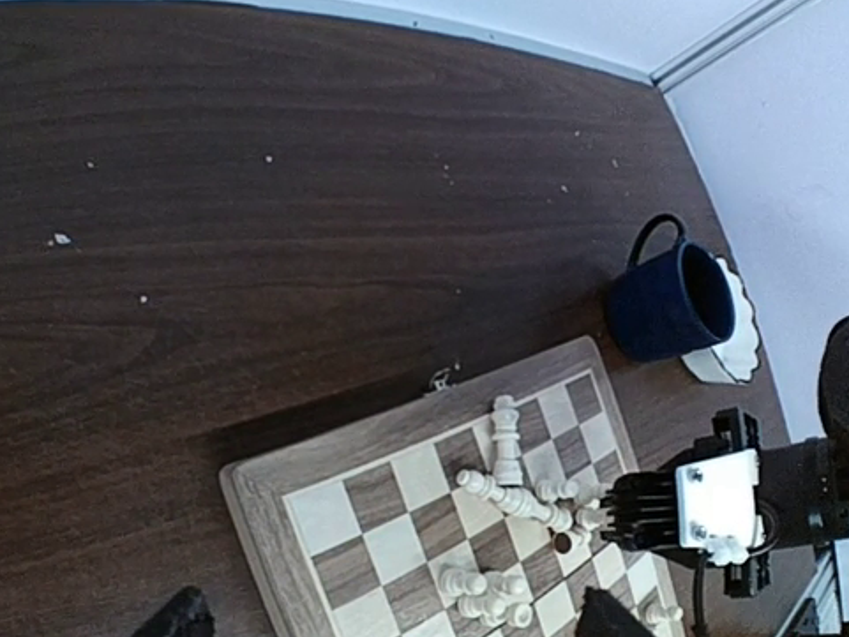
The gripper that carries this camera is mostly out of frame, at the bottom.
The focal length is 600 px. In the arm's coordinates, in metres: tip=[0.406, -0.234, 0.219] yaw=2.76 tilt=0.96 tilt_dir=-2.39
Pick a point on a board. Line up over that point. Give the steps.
Board: at (352, 517)
Spot straight below the gripper: (174, 572)
Offset right in the image ≈ 0.083 m
Offset up in the image ≈ 0.034 m
Image right, in the arm's axes = (cos(yaw), sin(yaw)) = (cos(2.76), sin(2.76)) = (-0.928, 0.372)
Image up, in the arm's axes = (-sin(yaw), cos(yaw)) = (-0.372, -0.928)
Move = offset right × image right + offset up × image up = 0.083 × (-0.928, 0.372) + 0.034 × (-0.372, -0.928) = (-0.090, -0.001) m
Target = tip + move = (0.406, -0.234) + (-0.090, -0.001) = (0.316, -0.235) m
Distance to move = √((-0.090)² + (-0.001)²) = 0.090 m
Lined up to begin with (within 0.02 m)? 0.090 ≥ 0.02, so no
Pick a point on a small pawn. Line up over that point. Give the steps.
Small pawn: at (458, 581)
Spot straight below the gripper: (174, 572)
Offset right in the image ≈ 0.148 m
Offset up in the image ≈ 0.000 m
Image right, in the arm's axes = (cos(yaw), sin(yaw)) = (cos(2.76), sin(2.76)) = (-0.928, 0.372)
Image up, in the arm's axes = (-sin(yaw), cos(yaw)) = (-0.372, -0.928)
Move = offset right × image right + offset up × image up = 0.148 × (-0.928, 0.372) + 0.000 × (-0.372, -0.928) = (-0.137, 0.055) m
Target = tip + move = (0.406, -0.234) + (-0.137, 0.055) = (0.269, -0.179) m
Distance to move = √((-0.137)² + 0.055²) = 0.148 m
Lined up to begin with (within 0.02 m)? 0.148 ≥ 0.02, so no
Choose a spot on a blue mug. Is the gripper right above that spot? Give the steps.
Blue mug: at (669, 307)
Spot straight below the gripper: (174, 572)
Offset right in the image ≈ 0.329 m
Offset up in the image ≈ 0.191 m
Image right, in the arm's axes = (cos(yaw), sin(yaw)) = (cos(2.76), sin(2.76)) = (-0.928, 0.372)
Image up, in the arm's axes = (-sin(yaw), cos(yaw)) = (-0.372, -0.928)
Move = offset right × image right + offset up × image up = 0.329 × (-0.928, 0.372) + 0.191 × (-0.372, -0.928) = (-0.376, -0.055) m
Target = tip + move = (0.406, -0.234) + (-0.376, -0.055) = (0.030, -0.289) m
Distance to move = √((-0.376)² + (-0.055)²) = 0.380 m
Lined up (within 0.02 m)? 0.380 ≥ 0.02, so no
